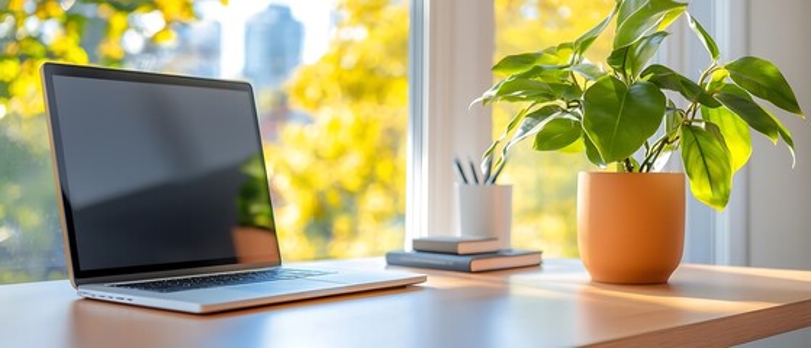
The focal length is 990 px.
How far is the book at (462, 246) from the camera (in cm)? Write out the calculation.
Endpoints: (411, 244), (500, 246)
Actual size ≈ 14.8 cm
Size in the image = √((500 - 411)² + (246 - 244)²) = 89 px
Depth = focal length · actual size / size in the image = 990 · 14.8 / 89 = 164.6 cm
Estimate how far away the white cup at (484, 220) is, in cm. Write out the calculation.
Endpoints: (501, 184), (501, 248)
Actual size ≈ 11.5 cm
Size in the image = 248 - 184 = 64 px
Depth = focal length · actual size / size in the image = 990 · 11.5 / 64 = 177.9 cm
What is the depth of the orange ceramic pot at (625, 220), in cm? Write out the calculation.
Endpoints: (631, 173), (631, 284)
Actual size ≈ 16.1 cm
Size in the image = 284 - 173 = 111 px
Depth = focal length · actual size / size in the image = 990 · 16.1 / 111 = 143.6 cm
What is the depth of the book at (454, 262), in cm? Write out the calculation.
Endpoints: (385, 261), (541, 260)
Actual size ≈ 25.6 cm
Size in the image = √((541 - 385)² + (261 - 260)²) = 156 px
Depth = focal length · actual size / size in the image = 990 · 25.6 / 156 = 162.5 cm
